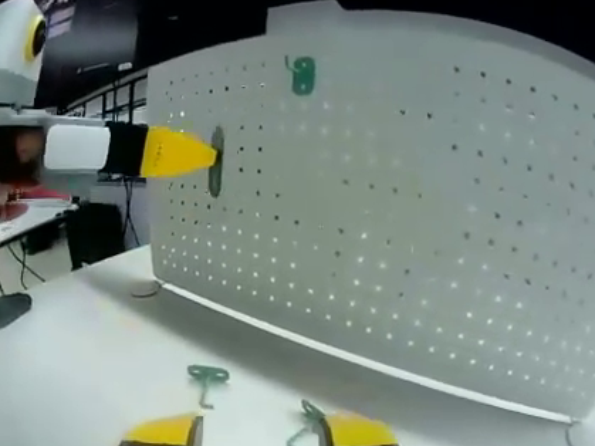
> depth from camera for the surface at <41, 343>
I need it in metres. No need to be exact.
Roughly 0.27 m.
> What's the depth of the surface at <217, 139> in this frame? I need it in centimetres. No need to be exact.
Roughly 36 cm.
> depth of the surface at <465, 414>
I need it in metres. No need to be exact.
Roughly 0.24 m.
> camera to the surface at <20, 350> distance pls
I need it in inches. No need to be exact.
Roughly 9 in.
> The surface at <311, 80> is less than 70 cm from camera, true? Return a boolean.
True
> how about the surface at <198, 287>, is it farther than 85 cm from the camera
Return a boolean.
False
